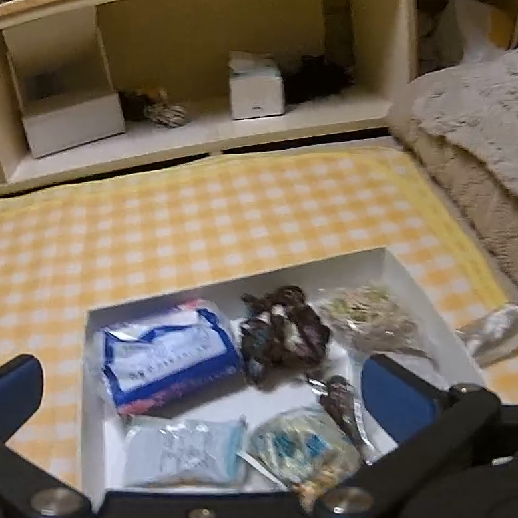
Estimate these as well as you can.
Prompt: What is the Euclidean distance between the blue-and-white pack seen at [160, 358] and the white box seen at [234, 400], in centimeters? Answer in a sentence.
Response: In the real scene, the blue-and-white pack seen at [160, 358] and the white box seen at [234, 400] are separated by 7.7cm, point to point.

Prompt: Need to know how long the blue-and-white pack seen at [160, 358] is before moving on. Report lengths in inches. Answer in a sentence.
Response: Measured end to end, the blue-and-white pack seen at [160, 358] is approximately 4.6in.

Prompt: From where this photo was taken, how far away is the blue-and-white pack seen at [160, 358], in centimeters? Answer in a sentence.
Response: Seen from the camera, the blue-and-white pack seen at [160, 358] lies at a depth of 41.2cm.

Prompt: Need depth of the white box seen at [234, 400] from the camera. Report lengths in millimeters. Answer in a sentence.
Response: From where the picture was taken, the white box seen at [234, 400] is about 423mm away.

